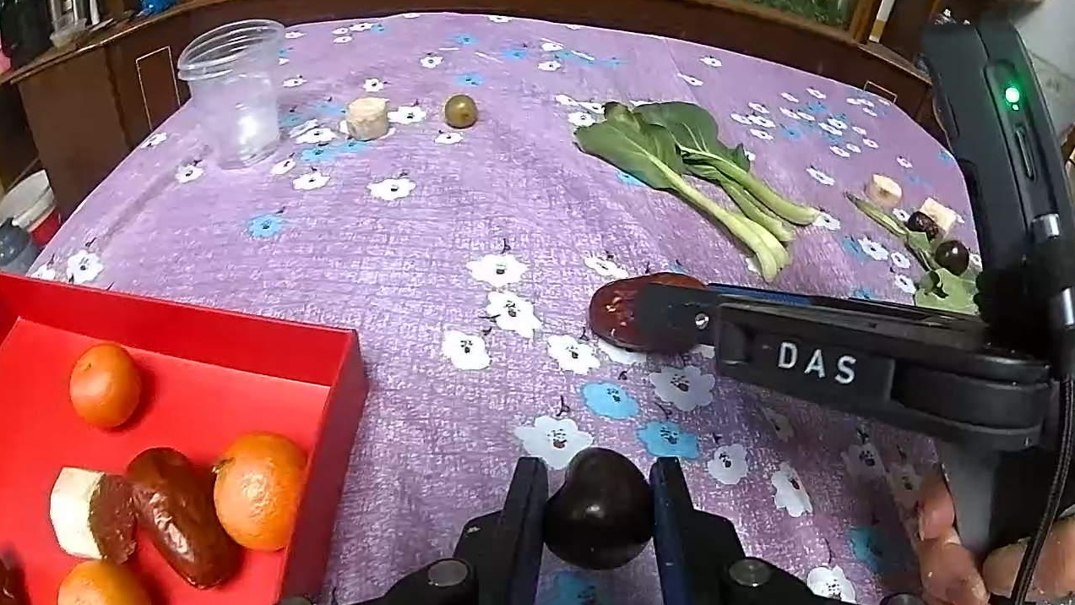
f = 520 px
Q: If you faced the camera, which of your ears, right or left, would be farther from the orange at pixel [260, 471]?
A: left
Q: To make the dark round fruit at pixel [598, 516] bump the orange at pixel [260, 471] by a sideways shove, should the shove go rightward or leftward, as the camera sees it?
A: leftward
